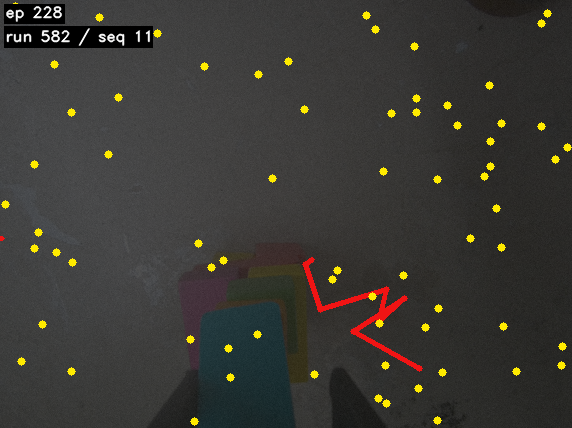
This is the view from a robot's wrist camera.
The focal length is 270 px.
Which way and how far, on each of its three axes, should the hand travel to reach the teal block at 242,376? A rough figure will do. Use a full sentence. The end effector reaches the teal block at 242,376 with its fingertips after moving 1 cm to the left, 1 cm up and 0 cm back.
